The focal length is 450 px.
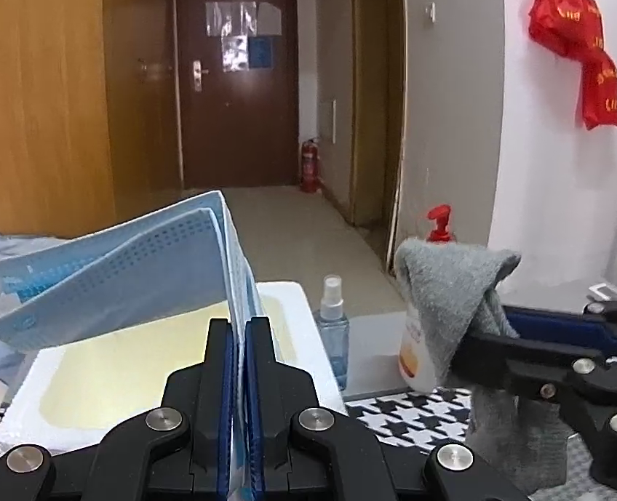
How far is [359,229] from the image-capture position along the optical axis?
3039mm

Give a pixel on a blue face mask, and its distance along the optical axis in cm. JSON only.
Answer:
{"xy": [125, 283], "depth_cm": 13.2}

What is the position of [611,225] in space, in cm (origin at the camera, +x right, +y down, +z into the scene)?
(135.4, -7.5, 165.4)

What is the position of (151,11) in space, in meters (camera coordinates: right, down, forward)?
(-0.821, -1.299, 2.079)

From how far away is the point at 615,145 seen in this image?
59.33 inches

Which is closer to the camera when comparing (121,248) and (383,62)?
(121,248)

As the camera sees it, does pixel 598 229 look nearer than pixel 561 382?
No

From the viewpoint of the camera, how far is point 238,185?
392.7 cm

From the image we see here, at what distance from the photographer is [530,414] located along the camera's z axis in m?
0.135

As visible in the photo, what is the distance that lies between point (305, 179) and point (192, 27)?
1635 millimetres

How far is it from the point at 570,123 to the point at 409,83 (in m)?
0.849

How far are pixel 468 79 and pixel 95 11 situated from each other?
1.310 meters

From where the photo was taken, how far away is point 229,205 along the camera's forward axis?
345.1cm

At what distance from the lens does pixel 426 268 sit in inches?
5.90

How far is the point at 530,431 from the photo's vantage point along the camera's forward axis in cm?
13.5

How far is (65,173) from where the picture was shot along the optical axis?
1246 mm

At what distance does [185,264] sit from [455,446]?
0.331 ft

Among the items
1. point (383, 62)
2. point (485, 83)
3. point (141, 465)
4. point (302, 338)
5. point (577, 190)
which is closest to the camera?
point (141, 465)
